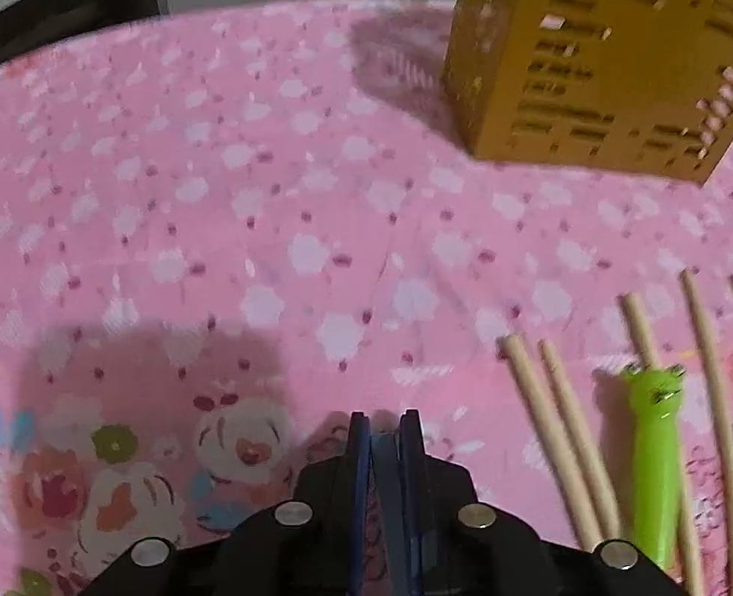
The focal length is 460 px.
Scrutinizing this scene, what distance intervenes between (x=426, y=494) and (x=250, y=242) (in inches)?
4.68

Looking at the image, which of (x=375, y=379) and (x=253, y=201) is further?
(x=253, y=201)

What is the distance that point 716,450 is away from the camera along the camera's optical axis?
0.129 m

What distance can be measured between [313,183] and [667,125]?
173 millimetres

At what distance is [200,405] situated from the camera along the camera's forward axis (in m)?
0.134

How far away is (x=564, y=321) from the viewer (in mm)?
157

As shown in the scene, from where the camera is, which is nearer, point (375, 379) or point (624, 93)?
point (375, 379)

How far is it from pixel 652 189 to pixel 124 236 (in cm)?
25.0

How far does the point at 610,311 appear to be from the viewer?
16.0cm

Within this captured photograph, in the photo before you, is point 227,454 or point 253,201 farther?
point 253,201

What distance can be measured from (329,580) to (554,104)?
0.624 feet

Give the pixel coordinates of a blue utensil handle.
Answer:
[399,554]

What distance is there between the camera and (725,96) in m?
0.160

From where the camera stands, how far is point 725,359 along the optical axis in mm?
150

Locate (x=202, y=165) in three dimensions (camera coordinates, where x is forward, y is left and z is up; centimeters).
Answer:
(18.9, 7.3, 5.9)

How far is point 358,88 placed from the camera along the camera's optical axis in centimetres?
22.5

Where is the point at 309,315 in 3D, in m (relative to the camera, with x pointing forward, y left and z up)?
(0.153, 0.019, -0.006)

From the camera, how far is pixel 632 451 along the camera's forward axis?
0.131 meters
